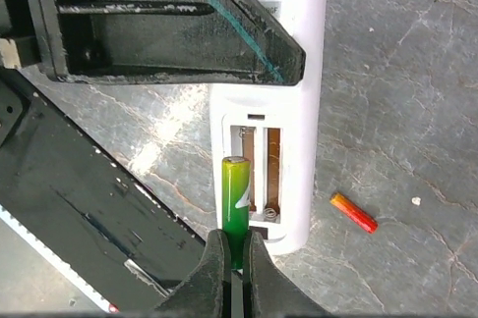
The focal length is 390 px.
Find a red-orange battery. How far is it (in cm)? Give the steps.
Location: (353, 212)
Opposite edges: (334, 196), (376, 230)
Span in the image = √((376 - 334)² + (230 - 196)²) = 54 px
Actual span ≈ 4.3 cm
Distance from the camera = focal length × actual span / span in the image = 390 × 4.3 / 54 = 31.1 cm
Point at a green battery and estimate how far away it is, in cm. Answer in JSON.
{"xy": [237, 168], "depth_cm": 13.1}
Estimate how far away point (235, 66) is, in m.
0.132
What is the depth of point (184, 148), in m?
0.330
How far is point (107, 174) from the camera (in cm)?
34.8
